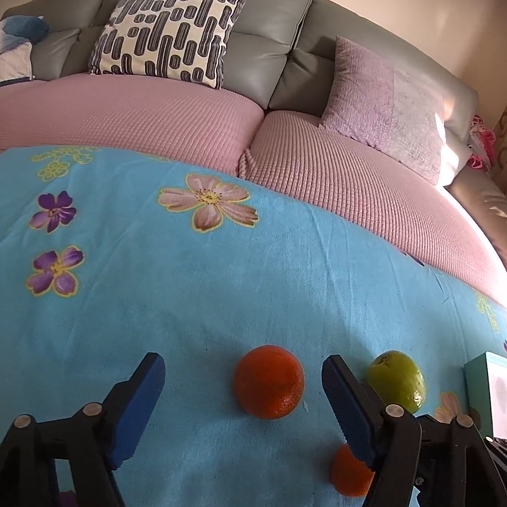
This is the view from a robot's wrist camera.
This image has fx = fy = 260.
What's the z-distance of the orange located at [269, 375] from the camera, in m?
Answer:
0.120
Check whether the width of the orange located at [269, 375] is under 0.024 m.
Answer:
no
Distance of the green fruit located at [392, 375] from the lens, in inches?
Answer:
5.6
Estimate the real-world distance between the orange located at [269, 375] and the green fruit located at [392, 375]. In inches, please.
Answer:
3.5
